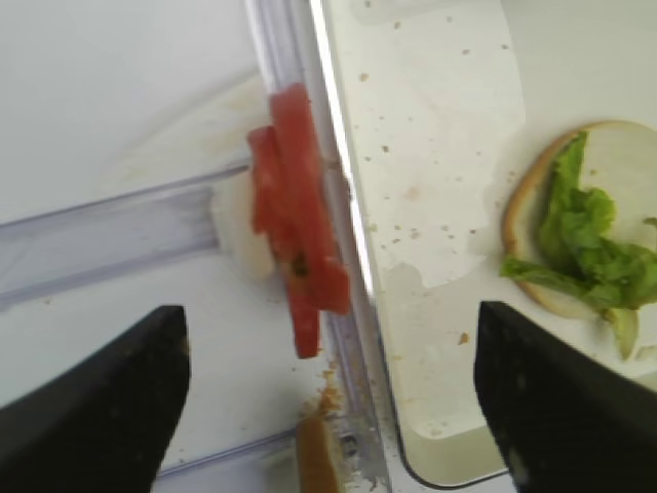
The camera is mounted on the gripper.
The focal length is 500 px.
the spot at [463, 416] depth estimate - 26.9 cm
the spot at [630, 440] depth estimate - 6.3 cm
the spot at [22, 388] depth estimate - 22.8 cm
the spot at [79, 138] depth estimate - 20.7 cm
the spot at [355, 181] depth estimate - 22.9 cm
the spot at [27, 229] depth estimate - 21.2 cm
